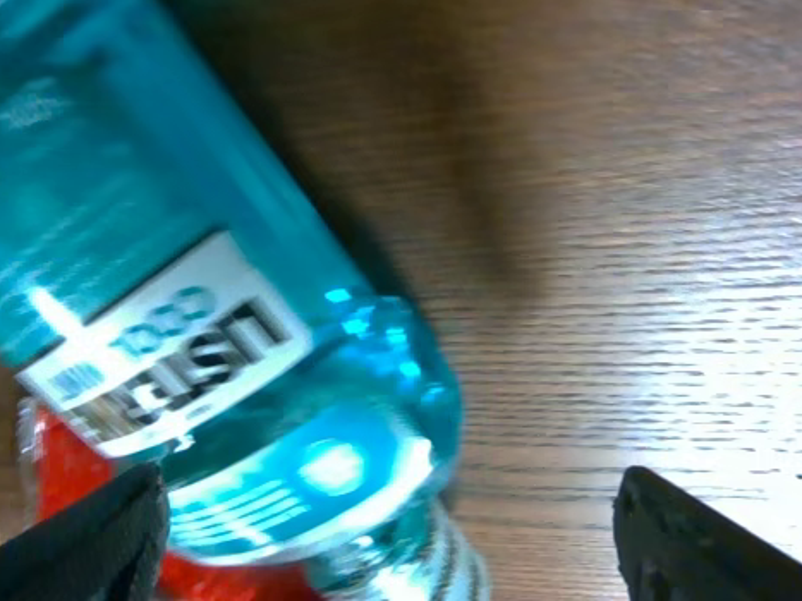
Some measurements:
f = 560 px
Which horizontal and vertical shift centers the end effector on the bottle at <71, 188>, in mm? Use a full sentence.
To aim the arm at the bottle, jog it 49mm to the left and 50mm up.
Depth estimate for the bottle, please. Answer in mm. Use a full sentence.
Measured from the camera, the bottle is 86mm away.
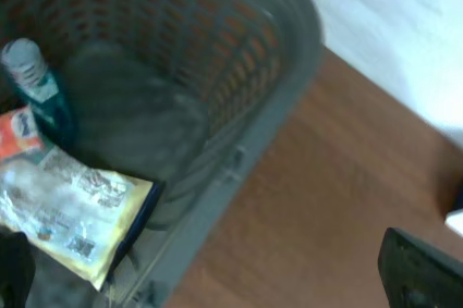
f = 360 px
Depth estimate for the crinkled orange-red plastic snack packet, please. Answer in mm. Use a full sentence.
Measured from the camera, the crinkled orange-red plastic snack packet is 387mm away.
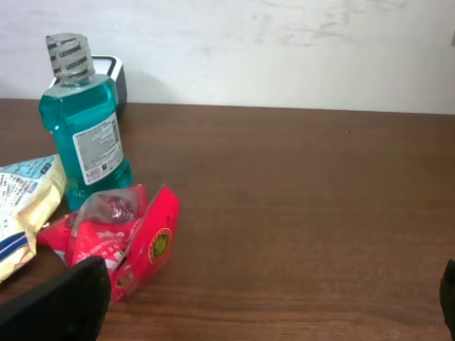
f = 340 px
Depth estimate for the bottle, please. Answer in mm. Use a full sentence.
Measured from the camera, the bottle is 299mm away.
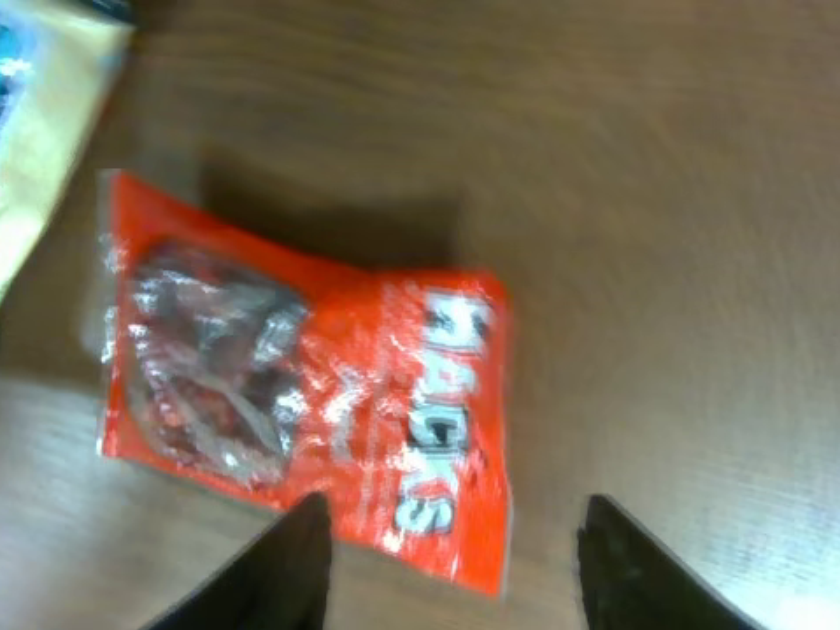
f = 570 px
Depth estimate for the packet at <7, 64>, please. Answer in mm. Use a full sentence.
Measured from the camera, the packet at <7, 64> is 184mm away.
